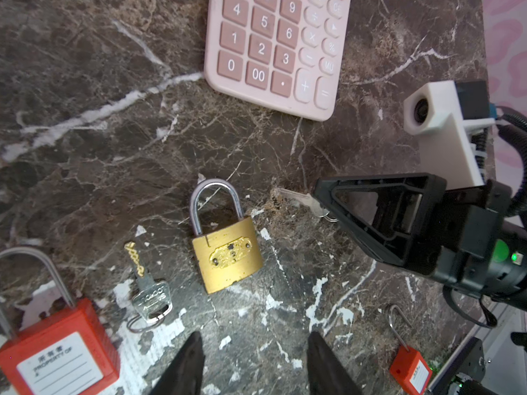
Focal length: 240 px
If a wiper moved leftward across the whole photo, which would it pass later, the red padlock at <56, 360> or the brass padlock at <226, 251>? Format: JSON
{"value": "the red padlock"}
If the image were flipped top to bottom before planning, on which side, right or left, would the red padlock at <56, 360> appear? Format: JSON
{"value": "left"}
